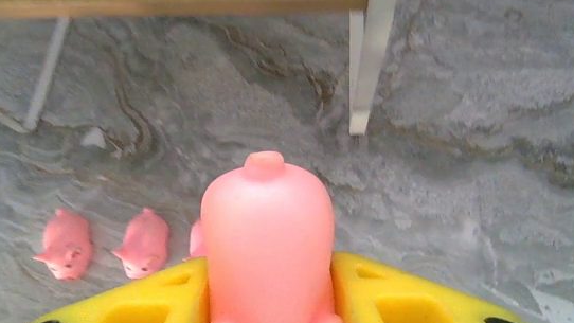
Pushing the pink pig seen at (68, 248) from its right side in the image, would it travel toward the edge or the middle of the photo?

The edge.

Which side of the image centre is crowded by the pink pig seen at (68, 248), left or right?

Left.

